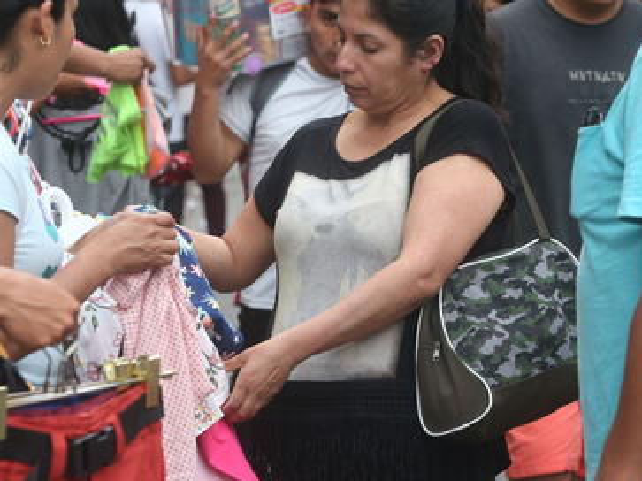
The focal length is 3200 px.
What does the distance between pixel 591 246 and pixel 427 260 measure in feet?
4.58

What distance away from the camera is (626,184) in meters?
5.17

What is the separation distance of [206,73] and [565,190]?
1.22 metres

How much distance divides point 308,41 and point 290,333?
3937 millimetres

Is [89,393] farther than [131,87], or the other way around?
[131,87]

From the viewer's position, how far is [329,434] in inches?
281

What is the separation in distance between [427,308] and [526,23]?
4089mm

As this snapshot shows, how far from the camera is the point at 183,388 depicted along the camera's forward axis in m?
6.66

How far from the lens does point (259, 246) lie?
25.9 feet

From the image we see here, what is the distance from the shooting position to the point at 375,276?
22.8ft

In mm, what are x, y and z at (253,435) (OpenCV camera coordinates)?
(-156, 454, 7429)

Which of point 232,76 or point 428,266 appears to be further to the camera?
point 232,76

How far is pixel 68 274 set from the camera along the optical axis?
19.9 feet

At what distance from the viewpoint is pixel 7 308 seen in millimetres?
4775

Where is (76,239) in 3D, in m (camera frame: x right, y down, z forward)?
(-0.52, 0.00, 6.87)

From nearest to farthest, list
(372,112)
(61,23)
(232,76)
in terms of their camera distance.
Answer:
(61,23), (372,112), (232,76)

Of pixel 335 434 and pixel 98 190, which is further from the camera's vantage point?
pixel 98 190

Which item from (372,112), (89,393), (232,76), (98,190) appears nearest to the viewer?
(89,393)

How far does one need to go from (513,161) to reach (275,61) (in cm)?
348

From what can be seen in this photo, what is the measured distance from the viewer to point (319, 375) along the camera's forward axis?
23.7ft

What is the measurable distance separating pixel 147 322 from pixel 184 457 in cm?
30

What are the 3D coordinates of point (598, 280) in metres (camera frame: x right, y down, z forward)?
(0.48, 0.07, 5.49)

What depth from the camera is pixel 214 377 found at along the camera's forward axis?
6.88 metres
